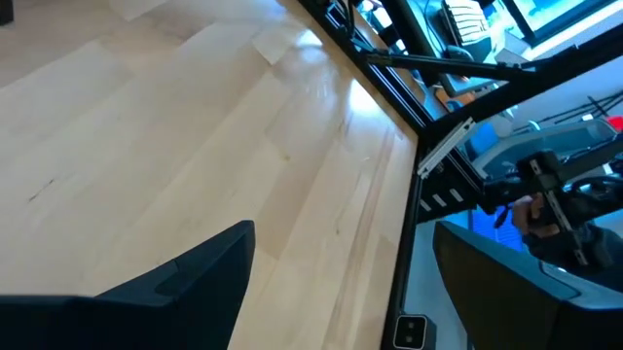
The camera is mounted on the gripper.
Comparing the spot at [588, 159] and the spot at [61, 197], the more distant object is the spot at [588, 159].
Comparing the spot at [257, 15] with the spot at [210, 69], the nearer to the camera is the spot at [210, 69].
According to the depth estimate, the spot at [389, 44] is 76.5 cm from the camera.
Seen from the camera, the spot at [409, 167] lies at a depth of 61.7 cm.
